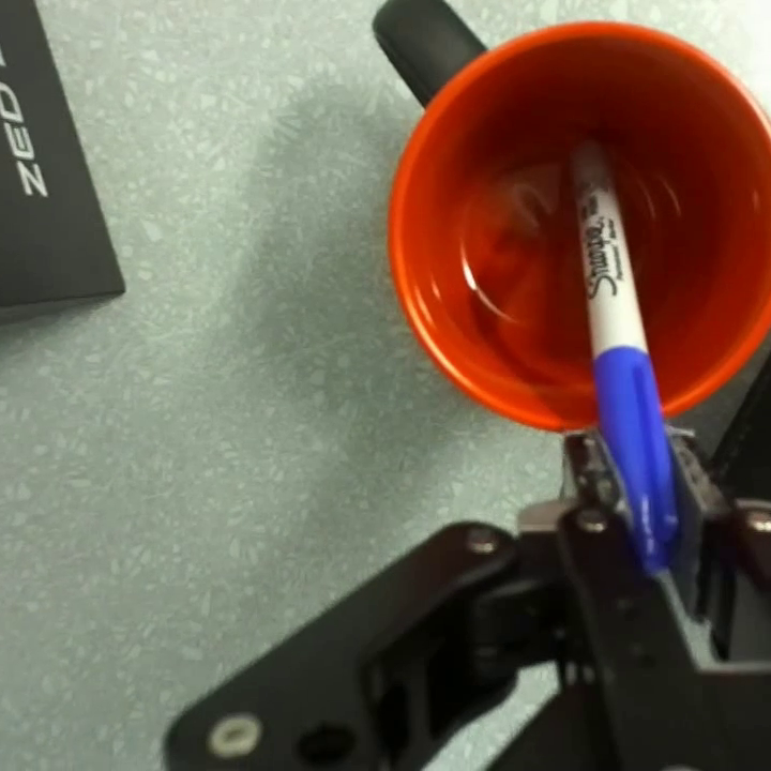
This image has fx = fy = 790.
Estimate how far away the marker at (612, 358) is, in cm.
17.6
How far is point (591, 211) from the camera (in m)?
0.199
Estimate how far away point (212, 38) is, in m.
0.245
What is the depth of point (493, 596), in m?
0.114
